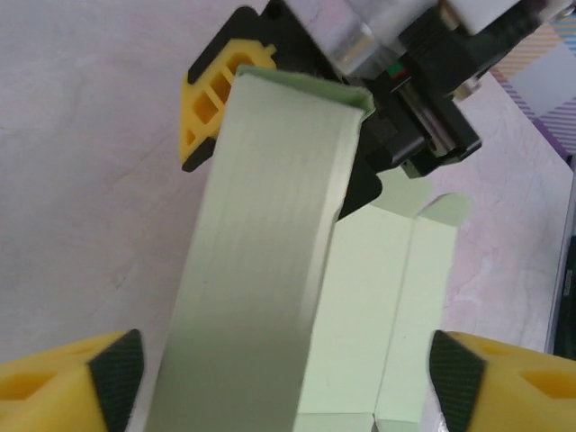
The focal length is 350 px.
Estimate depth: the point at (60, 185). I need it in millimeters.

201 millimeters

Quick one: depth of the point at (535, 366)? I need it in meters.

0.069 meters

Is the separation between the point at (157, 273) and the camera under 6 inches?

No

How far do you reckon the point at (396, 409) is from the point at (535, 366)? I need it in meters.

0.211 meters

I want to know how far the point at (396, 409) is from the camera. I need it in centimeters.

24.8 centimeters

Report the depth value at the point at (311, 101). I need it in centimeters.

9.6 centimeters

